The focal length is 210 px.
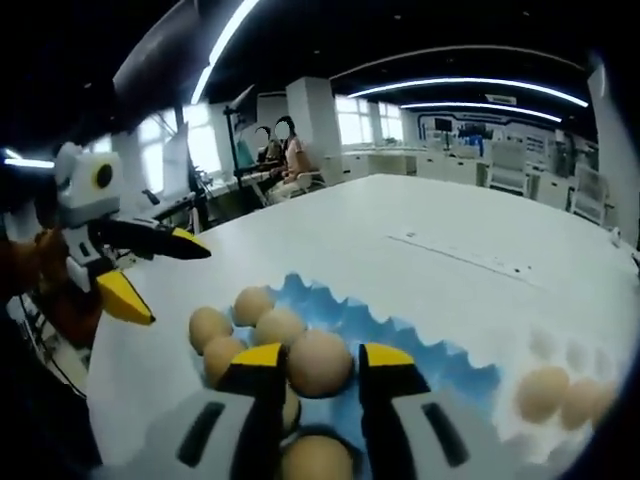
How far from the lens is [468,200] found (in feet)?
1.692

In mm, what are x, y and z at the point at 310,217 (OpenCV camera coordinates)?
(-31, -74, 517)

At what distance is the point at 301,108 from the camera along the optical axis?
355.7cm

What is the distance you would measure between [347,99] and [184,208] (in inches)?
231.46

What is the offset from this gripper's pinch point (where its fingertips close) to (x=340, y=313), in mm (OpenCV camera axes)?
(5, 5, 58)

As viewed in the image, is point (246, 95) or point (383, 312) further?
point (246, 95)

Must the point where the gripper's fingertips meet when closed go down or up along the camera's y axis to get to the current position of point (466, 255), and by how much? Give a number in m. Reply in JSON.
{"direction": "up", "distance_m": 0.043}

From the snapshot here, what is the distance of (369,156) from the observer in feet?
9.230

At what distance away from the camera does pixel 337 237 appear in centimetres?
39.4

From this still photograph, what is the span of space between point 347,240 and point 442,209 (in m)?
0.283

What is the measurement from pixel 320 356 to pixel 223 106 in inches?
197.48

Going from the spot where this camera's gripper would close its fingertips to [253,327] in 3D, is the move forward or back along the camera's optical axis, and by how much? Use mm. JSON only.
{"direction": "forward", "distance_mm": 49}

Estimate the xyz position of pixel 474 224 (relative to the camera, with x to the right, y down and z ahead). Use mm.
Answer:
(324, -49, 362)

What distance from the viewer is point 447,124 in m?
3.978

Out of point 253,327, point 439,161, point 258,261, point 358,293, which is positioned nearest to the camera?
point 253,327

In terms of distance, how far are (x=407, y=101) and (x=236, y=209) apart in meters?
6.323

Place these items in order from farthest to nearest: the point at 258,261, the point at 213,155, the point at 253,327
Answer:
the point at 213,155
the point at 258,261
the point at 253,327

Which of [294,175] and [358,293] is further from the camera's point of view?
[294,175]

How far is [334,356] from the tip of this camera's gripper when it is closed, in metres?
0.019

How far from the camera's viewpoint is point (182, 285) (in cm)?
30.6

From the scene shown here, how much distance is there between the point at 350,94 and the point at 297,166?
434.1 centimetres

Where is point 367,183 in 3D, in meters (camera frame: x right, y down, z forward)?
(0.185, -0.265, 0.830)

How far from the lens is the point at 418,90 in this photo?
14.023 feet

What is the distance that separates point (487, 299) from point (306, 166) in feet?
7.103

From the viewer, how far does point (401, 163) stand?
3.234 meters

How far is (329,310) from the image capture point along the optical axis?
19.6 centimetres

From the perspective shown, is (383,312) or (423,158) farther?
(423,158)
